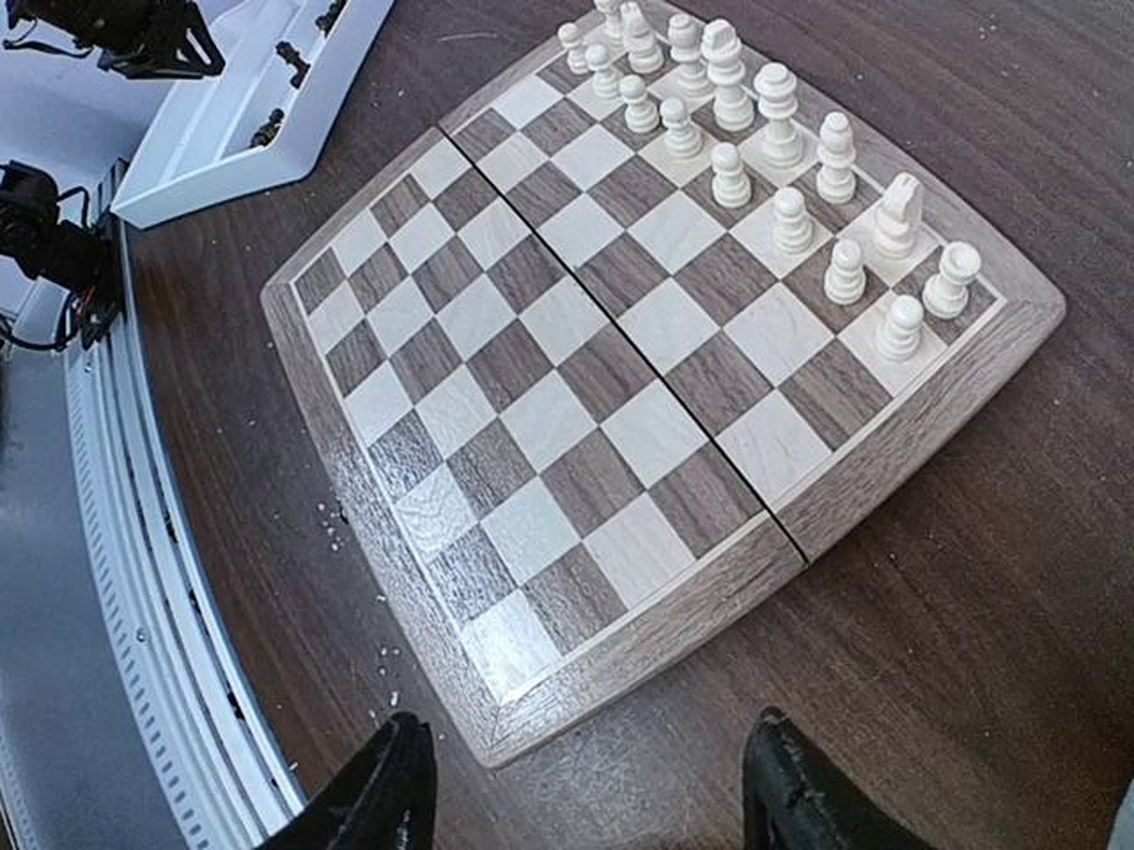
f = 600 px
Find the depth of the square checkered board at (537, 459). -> Its depth is about 0.227 meters.
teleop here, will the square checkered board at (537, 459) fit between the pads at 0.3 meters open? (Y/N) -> Y.
